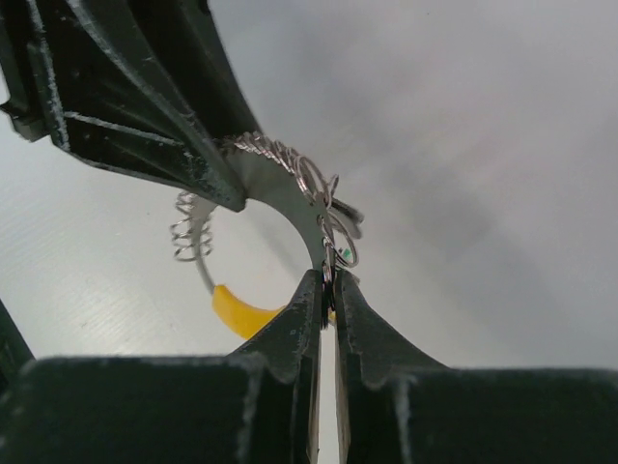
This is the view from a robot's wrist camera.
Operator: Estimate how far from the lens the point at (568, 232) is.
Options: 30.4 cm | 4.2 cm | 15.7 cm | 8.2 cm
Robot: 30.4 cm
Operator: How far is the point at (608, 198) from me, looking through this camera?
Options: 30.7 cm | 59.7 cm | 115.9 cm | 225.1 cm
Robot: 30.7 cm
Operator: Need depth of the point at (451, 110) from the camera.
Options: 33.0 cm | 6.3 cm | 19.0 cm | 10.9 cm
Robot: 33.0 cm
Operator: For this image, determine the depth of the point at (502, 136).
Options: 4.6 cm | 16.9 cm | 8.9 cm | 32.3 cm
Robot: 32.3 cm
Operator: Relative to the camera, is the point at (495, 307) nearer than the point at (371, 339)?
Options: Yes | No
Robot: No
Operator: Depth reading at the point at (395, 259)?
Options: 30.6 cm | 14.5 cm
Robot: 30.6 cm
